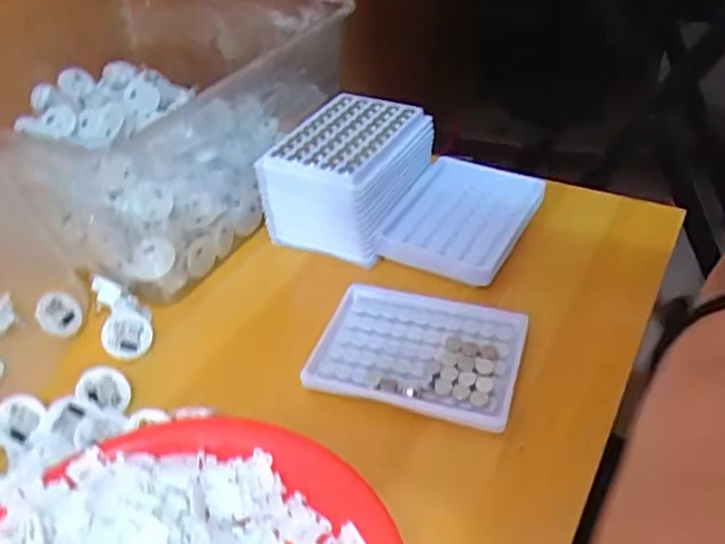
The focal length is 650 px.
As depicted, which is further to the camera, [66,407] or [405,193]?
[405,193]

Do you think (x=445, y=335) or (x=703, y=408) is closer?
(x=703, y=408)

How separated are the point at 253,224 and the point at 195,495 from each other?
9.40 inches

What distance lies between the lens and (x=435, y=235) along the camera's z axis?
1.684 feet

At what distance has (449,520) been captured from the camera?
0.345 m

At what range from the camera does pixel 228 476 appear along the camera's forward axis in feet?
1.175

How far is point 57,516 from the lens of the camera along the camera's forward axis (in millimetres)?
331

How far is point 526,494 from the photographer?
357 millimetres

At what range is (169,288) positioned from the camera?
486 millimetres

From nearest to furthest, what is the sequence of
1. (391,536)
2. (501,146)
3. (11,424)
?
(391,536)
(11,424)
(501,146)

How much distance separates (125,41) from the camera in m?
0.648

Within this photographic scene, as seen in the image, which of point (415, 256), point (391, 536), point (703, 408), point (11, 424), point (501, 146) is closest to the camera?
point (703, 408)

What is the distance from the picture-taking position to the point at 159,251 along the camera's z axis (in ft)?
1.518

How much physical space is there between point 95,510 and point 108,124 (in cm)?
33.5

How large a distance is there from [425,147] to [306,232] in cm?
12.3

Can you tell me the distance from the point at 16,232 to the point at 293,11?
27.9 centimetres

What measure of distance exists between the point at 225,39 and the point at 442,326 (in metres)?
0.352

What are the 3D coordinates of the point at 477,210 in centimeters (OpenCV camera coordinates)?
(9.2, -4.9, 52.4)

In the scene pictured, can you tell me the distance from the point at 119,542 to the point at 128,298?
196 millimetres

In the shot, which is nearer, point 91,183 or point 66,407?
point 66,407

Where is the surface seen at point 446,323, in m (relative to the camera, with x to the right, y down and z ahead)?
(0.057, 0.035, 0.439)

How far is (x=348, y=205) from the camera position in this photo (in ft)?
1.547

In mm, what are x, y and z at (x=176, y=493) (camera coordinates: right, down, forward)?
(-99, 118, 348)
